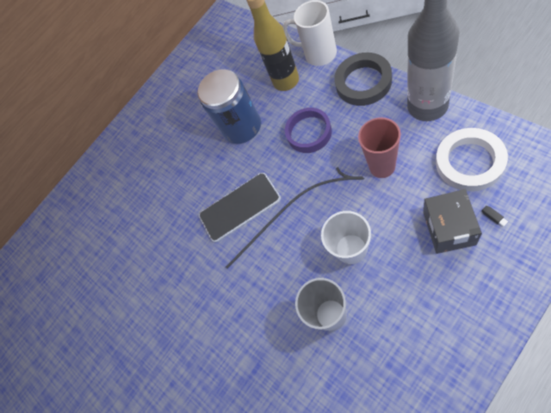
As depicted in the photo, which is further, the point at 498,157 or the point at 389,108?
the point at 389,108

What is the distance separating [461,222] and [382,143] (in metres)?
0.199

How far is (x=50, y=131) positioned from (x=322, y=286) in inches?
26.47

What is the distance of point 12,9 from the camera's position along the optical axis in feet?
2.533

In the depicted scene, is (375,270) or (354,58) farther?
(354,58)

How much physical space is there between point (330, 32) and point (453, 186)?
0.392 meters

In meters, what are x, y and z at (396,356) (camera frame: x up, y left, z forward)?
(-0.236, -0.190, 0.693)

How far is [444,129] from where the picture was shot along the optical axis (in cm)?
81.9

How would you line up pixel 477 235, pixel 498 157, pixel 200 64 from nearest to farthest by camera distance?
pixel 477 235, pixel 498 157, pixel 200 64

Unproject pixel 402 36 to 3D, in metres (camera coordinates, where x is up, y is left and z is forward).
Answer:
(0.713, -0.533, 1.853)

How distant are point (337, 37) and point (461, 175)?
4.521 feet

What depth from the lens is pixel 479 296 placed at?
69.4 cm

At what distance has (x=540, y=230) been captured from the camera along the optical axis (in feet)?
2.324

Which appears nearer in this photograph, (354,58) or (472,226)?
(472,226)

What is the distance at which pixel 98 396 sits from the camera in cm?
79.7

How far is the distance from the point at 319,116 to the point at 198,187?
287 millimetres

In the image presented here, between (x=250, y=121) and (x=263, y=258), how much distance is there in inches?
10.80

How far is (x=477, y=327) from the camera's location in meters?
0.679

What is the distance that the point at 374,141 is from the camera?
0.785m

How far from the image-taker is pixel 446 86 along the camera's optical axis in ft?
2.461

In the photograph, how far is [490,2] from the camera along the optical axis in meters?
1.803

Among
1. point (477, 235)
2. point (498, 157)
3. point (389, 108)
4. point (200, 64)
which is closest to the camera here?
point (477, 235)

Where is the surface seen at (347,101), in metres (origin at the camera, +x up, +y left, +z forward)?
(0.212, -0.145, 0.890)
